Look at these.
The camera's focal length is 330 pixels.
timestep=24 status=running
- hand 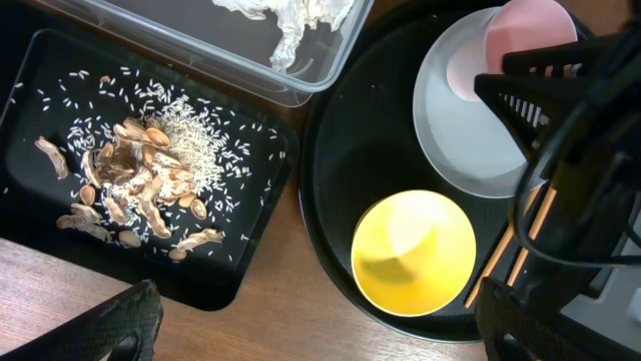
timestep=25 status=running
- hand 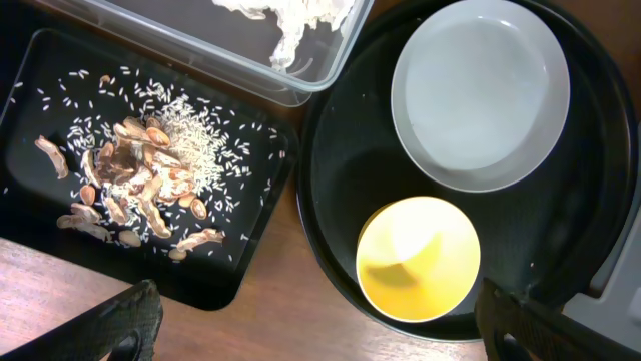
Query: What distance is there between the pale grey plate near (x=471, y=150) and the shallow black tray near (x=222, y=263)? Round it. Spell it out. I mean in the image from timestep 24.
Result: twenty-eight centimetres
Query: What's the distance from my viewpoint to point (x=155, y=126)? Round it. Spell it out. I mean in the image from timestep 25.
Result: thirty centimetres
